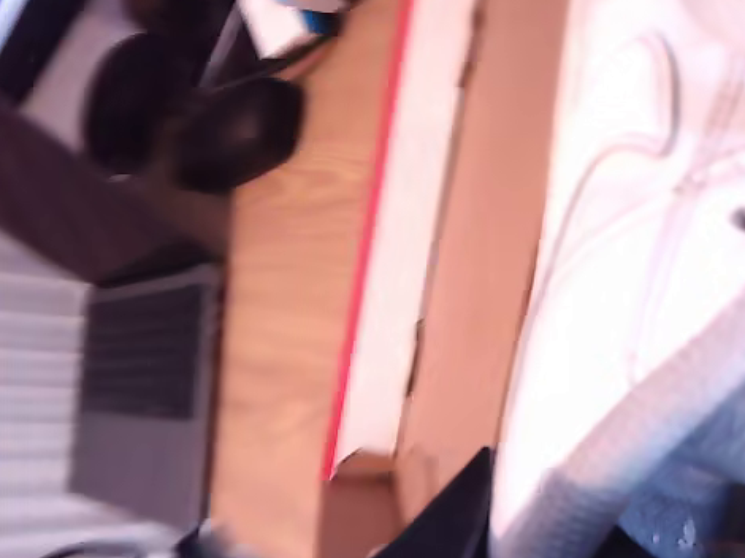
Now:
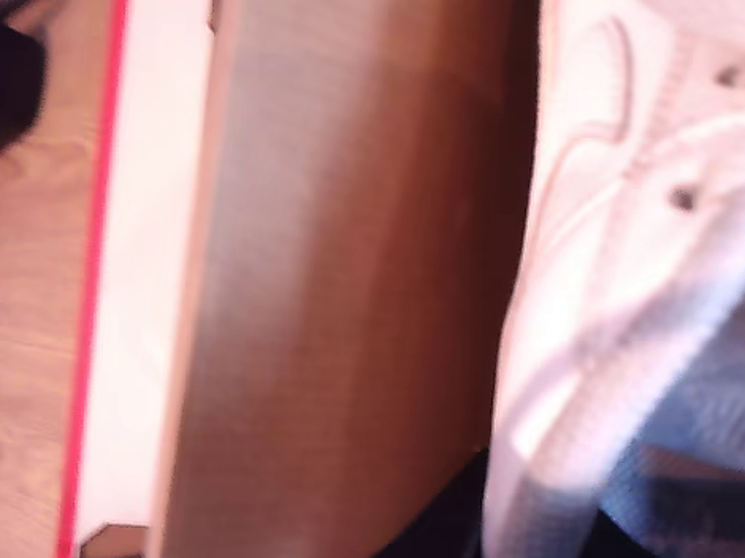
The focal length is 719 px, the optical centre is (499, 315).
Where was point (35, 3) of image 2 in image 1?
[299, 63]
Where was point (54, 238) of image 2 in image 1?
[308, 242]
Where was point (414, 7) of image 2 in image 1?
hidden
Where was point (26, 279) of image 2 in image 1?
[280, 273]
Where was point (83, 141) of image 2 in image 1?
[335, 169]
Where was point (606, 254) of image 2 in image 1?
moved
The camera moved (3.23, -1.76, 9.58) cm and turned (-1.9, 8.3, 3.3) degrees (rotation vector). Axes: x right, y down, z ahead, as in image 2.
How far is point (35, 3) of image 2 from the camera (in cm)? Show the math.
Same point in image 1: (299, 63)
Lens distortion: small
With the camera's turn undone = (299, 63) rotated by (1.9, -8.3, -3.3) degrees = (162, 37)
Parallax in x = 162 - 35 = 127 px
Pixels from centre = 162 - 499 = -337 px
Depth = (focal length * move right - pixels from centre * move ahead) / parallax = (719 * 3.23 - (-337) * 9.58) / 127 = (2322.37 - (-3228.46)) / 127 = 5550.83 / 127 = 43.7 cm
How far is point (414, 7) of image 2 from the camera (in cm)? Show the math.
Same point in image 1: hidden, so can't triangulate
Depth by eye: about 16.9 cm
